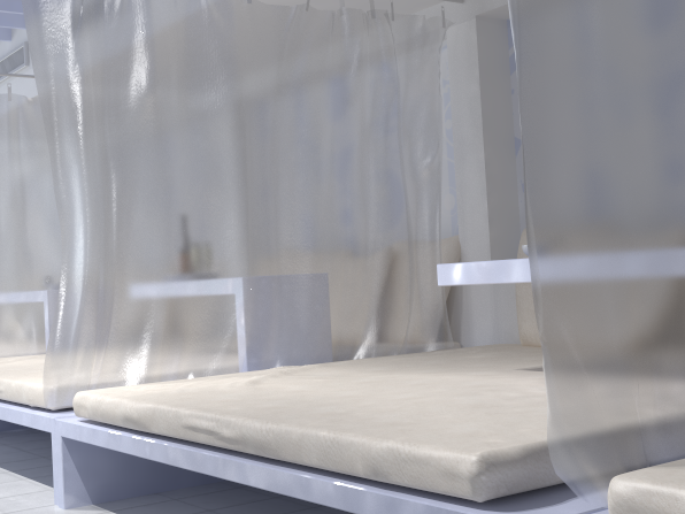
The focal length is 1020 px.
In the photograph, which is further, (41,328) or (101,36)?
(41,328)

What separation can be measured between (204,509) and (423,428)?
139 centimetres

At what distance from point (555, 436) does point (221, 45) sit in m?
2.61

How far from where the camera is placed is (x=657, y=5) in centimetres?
197

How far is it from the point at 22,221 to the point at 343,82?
2349mm

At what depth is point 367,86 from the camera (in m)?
4.31

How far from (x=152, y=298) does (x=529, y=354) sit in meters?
1.41

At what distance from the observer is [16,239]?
5.66 metres

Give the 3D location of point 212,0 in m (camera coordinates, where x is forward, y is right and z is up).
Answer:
(3.92, -0.51, 0.99)

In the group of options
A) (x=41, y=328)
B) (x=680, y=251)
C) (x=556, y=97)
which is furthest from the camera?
(x=41, y=328)

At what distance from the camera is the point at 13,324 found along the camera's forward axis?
18.4 feet

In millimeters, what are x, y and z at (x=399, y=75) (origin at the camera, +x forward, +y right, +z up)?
(4524, 252, 808)

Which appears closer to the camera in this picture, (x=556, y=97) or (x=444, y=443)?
(x=556, y=97)

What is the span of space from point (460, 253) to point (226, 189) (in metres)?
1.34

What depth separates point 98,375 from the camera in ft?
11.8

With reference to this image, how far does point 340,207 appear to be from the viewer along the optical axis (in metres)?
4.20

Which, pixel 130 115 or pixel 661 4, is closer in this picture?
pixel 661 4

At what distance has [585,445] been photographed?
1.69m

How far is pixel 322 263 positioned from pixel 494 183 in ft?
3.26

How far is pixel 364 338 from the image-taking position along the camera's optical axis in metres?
4.30

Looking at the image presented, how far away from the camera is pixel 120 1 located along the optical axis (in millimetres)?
3681

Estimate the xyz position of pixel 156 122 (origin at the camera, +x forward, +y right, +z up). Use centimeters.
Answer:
(373, -68, 50)

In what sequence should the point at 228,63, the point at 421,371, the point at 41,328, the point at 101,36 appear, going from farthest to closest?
the point at 41,328, the point at 228,63, the point at 101,36, the point at 421,371
